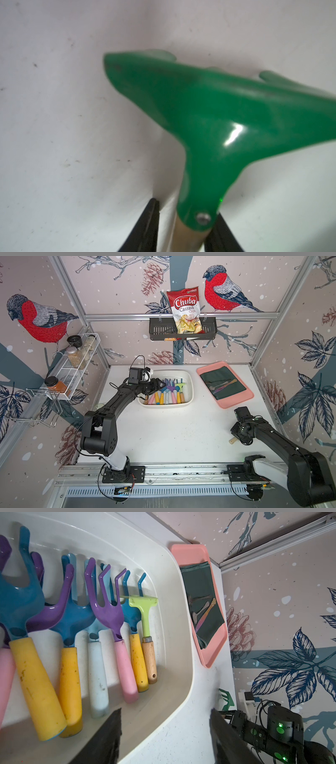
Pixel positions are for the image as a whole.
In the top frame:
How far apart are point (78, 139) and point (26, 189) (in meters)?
0.050

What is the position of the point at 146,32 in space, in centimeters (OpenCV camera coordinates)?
(-1.0, -4.0, 6.6)

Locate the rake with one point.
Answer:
[226,113]

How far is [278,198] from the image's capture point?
81 mm

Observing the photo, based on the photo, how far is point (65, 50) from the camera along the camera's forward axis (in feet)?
0.236

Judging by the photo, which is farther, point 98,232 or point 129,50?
point 98,232

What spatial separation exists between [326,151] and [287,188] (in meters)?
0.027

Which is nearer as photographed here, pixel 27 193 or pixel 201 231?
pixel 201 231

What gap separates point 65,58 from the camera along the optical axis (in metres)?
0.073

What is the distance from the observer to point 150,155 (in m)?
0.083

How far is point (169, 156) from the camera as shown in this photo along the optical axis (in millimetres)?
82

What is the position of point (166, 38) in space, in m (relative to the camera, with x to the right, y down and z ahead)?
(0.000, -0.038, 0.065)

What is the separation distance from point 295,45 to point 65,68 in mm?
110

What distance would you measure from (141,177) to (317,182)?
0.334 feet

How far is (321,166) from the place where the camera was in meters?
0.073

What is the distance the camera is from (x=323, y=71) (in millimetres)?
61

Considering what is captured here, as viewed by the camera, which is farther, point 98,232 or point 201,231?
point 98,232

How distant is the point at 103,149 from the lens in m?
0.085
